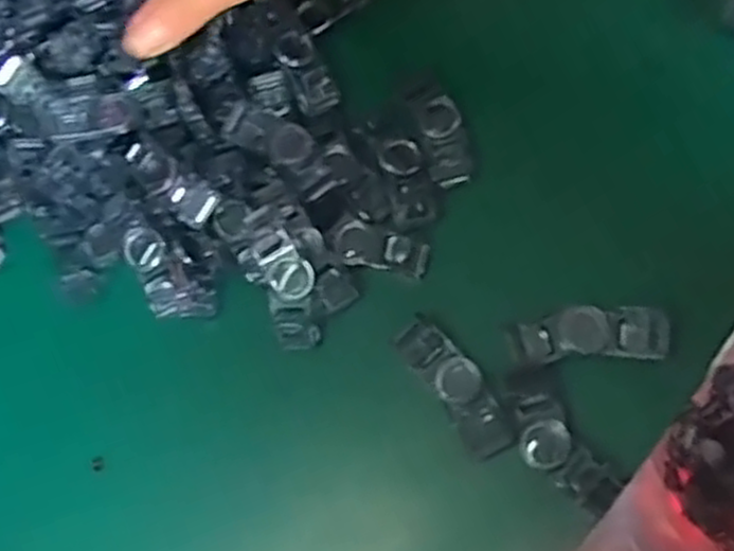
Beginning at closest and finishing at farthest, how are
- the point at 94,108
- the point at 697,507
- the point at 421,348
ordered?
1. the point at 421,348
2. the point at 94,108
3. the point at 697,507

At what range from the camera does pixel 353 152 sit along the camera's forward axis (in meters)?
0.357

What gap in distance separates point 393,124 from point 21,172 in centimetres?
18.0

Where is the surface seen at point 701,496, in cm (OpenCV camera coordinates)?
(21.7, 14.3, 53.8)

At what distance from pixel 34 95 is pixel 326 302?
18.0 centimetres

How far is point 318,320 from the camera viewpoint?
0.341 m

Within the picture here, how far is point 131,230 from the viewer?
358 millimetres

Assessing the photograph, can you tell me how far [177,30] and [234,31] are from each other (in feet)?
0.201

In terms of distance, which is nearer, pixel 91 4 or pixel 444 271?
pixel 444 271

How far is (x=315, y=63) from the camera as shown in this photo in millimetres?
373

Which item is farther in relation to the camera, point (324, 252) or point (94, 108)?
point (94, 108)

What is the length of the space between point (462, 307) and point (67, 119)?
0.197 meters

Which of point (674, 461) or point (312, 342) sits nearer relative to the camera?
point (312, 342)

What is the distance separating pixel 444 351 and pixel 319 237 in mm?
70

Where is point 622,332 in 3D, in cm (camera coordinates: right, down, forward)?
(9.7, 2.1, 31.2)

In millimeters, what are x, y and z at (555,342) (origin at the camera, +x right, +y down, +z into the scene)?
(73, 26, 319)

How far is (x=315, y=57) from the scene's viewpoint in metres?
0.373

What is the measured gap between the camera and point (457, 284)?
1.119ft

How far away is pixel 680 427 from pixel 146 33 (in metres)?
0.416

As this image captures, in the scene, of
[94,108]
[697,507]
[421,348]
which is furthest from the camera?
[697,507]

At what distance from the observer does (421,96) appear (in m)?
0.356

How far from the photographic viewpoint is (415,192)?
345mm

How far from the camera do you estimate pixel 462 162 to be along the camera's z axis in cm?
34.9
